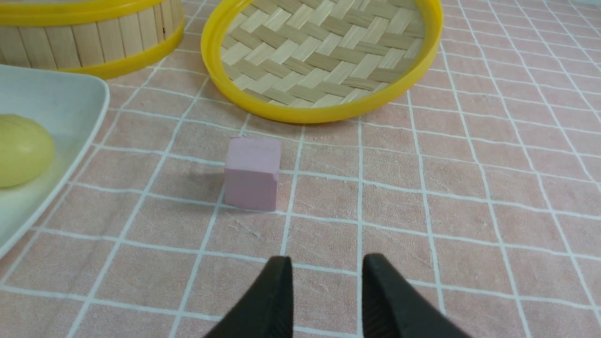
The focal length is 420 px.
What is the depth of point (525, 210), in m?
0.314
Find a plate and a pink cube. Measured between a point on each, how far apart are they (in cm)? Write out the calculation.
Plate: at (47, 94), depth ~ 33.5 cm
Pink cube: at (252, 171), depth ~ 26.4 cm
Offset in the image plane ~ 18.0 cm
Depth offset = 33.5 - 26.4 = 7.1 cm
Total distance = sqrt(offset in the image plane**2 + depth offset**2) = sqrt(18.0**2 + 7.1**2) = 19.3 cm
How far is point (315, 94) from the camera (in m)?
0.376
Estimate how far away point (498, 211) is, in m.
0.310
